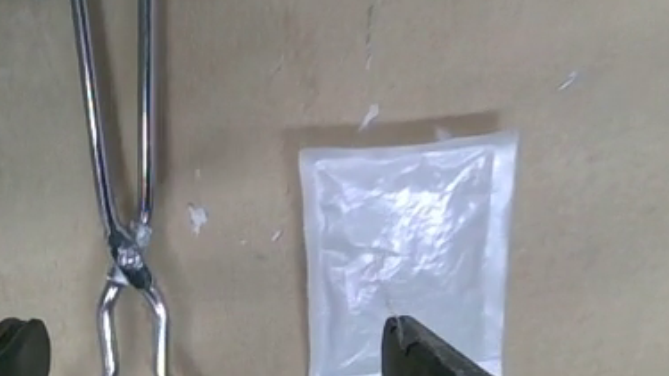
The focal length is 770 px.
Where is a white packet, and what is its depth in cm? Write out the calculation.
Pixel: (409, 277)
Opposite edges: (306, 285), (507, 268)
Apparent size = √((507 − 306)² + (285 − 268)²) = 202 px
True size ≈ 5.8 cm
Depth = focal length × true size ÷ apparent size = 770 × 5.8 ÷ 202 = 22.1 cm
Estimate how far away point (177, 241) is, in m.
0.217
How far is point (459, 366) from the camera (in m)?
0.113
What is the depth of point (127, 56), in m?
0.199
